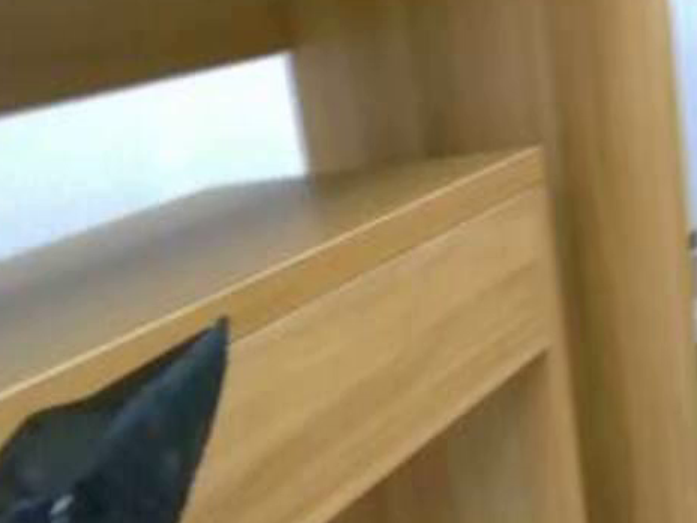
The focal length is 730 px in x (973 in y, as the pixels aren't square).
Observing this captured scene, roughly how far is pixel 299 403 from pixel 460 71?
29.1cm

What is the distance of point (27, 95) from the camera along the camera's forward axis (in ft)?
1.816

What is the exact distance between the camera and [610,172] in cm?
47.1

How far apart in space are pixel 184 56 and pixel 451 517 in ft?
1.112

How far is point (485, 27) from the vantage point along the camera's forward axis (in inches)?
20.58

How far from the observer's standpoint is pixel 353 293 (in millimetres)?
339

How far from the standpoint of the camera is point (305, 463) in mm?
326

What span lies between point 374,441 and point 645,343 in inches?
9.08

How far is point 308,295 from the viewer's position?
32.4 centimetres

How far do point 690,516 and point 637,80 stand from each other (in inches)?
9.24

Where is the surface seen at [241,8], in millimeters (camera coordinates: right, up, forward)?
(-84, 154, 644)

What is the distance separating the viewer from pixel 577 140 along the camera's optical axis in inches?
19.11

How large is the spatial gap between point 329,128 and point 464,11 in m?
0.182

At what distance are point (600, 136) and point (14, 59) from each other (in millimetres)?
387

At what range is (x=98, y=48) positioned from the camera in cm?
57.3

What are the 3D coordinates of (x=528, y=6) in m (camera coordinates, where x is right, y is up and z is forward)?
(0.121, 0.128, 0.492)

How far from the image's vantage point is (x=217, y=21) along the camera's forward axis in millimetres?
632

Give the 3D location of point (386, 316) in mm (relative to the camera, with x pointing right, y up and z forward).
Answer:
(19, -20, 355)
